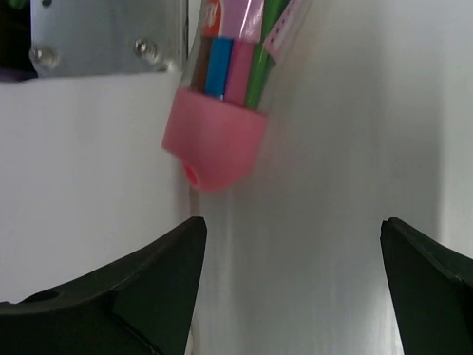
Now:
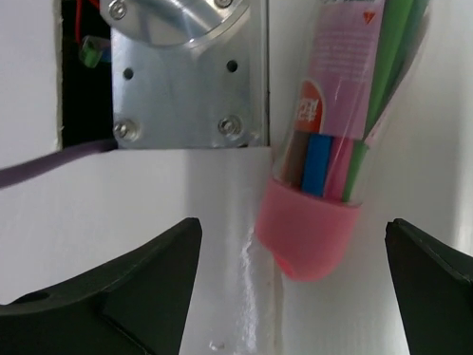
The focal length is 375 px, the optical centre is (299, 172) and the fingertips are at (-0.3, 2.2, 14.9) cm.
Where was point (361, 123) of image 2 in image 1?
[257, 25]
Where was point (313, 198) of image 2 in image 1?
[216, 102]
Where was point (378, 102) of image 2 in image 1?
[276, 8]
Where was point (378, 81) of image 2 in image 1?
out of view
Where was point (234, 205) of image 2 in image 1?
[151, 130]
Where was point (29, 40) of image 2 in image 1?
out of view
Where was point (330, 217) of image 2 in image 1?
[232, 121]
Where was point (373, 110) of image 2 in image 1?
[271, 15]
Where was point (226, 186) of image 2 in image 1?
[143, 111]
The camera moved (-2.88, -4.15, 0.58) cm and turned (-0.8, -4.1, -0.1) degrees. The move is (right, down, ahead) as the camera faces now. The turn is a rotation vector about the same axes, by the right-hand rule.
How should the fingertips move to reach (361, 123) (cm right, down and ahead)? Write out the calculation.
In image 1: (257, 25)
Lens distortion: small
Without the rotation = (257, 25) rotated by (0.8, 4.1, 0.1) degrees = (284, 20)
Disparity in y = 20 - 123 = -103 px
Pixels from centre = 20 - 172 = -152 px
Depth = (focal length * move down - pixels from centre * move ahead) / disparity = (375 * (-4.15) - (-152) * 0.58) / (-103) = (-1556.25 - (-88.16)) / (-103) = -1468.09 / (-103) = 14.3 cm
Right of the camera = (x - centre x) * depth / focal length = (361 - 299) * 14.3 / 375 = 2.4 cm
Down from the camera = (y - centre y) * depth / focal length = (123 - 172) * 14.3 / 375 = -1.9 cm
From the fingertips = (right, down, depth) - fingertips = (2.4, -1.9, 14.3) - (-0.3, 2.2, 14.9) = (2.7, -4.1, -0.6) cm
Would closing now pinch that exact spot? no
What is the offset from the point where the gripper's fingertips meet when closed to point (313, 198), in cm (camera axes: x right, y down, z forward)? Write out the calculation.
In image 1: (216, 102)
Lens distortion: small
Without the rotation = (216, 102) rotated by (0.8, 4.1, 0.1) degrees = (244, 97)
Disparity in y = 97 - 198 = -101 px
Pixels from centre = 97 - 172 = -75 px
Depth = (focal length * move down - pixels from centre * move ahead) / disparity = (375 * (-4.15) - (-75) * 0.58) / (-101) = (-1556.25 - (-43.5)) / (-101) = -1512.75 / (-101) = 15.0 cm
Right of the camera = (x - centre x) * depth / focal length = (313 - 299) * 15.0 / 375 = 0.6 cm
Down from the camera = (y - centre y) * depth / focal length = (198 - 172) * 15.0 / 375 = 1.0 cm
From the fingertips = (right, down, depth) - fingertips = (0.6, 1.0, 15.0) - (-0.3, 2.2, 14.9) = (0.9, -1.2, 0.1) cm
Would closing now pinch that exact spot? maybe
